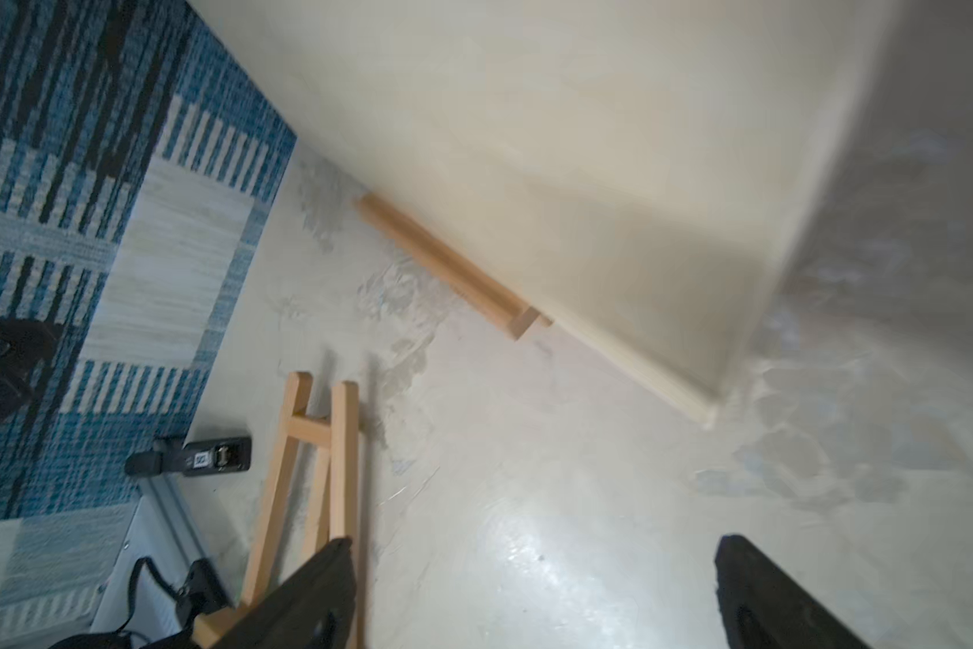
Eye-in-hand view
- Left of the end effector or right of it, where's the easel?
- Left
- Teleop check — nudging the hand 0.079 m forward, would it still be short of the easel? Answer yes or no.
- Yes
